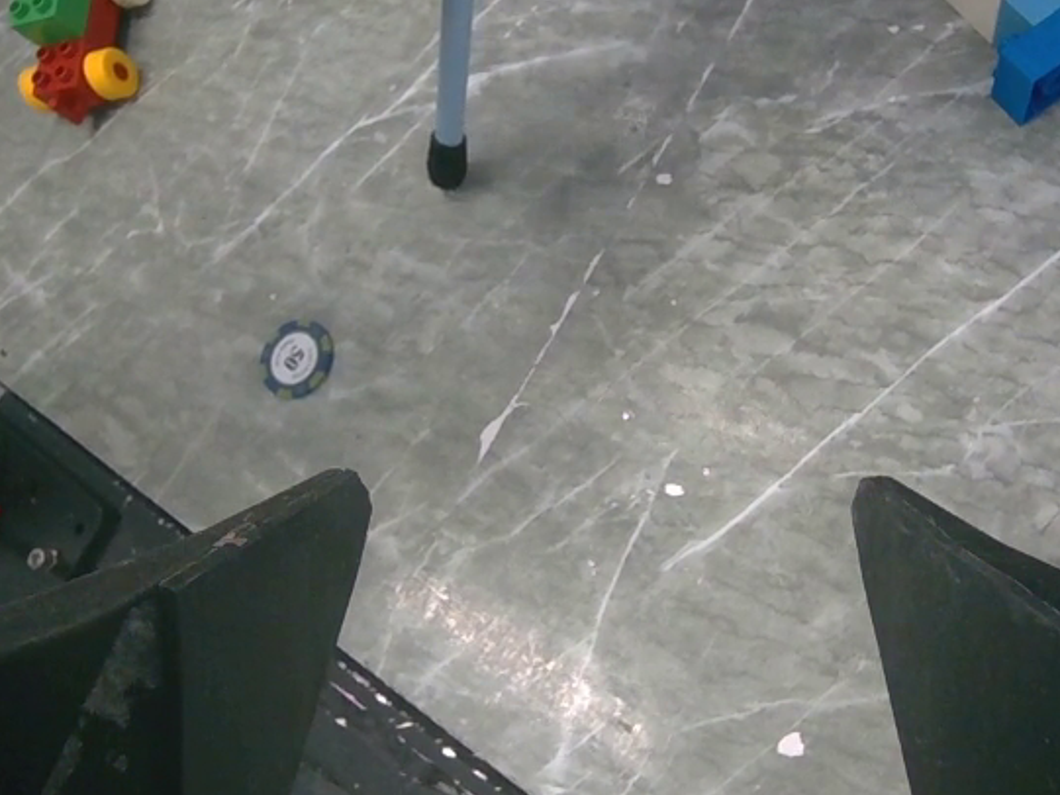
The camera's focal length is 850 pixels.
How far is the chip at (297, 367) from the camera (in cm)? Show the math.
Physical size ≈ 3.9 cm
Opposite edges: (297, 322), (297, 398)
Size in pixels = 398 − 322 = 76 px
Depth = focal length × physical size / size in pixels = 850 × 3.9 / 76 = 43.6 cm
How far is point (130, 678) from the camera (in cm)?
8.2
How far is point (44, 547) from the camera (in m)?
0.418
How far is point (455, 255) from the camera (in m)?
0.410
